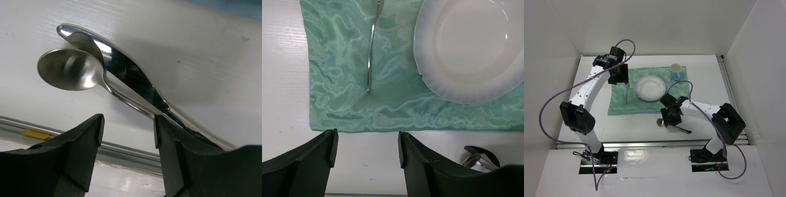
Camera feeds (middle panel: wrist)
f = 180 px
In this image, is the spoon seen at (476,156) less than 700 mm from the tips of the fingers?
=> Yes
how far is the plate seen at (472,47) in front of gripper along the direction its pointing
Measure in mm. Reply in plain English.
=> 196 mm forward.
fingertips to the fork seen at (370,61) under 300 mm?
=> Yes
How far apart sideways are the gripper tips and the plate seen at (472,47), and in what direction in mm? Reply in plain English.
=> Close to 167 mm to the right.
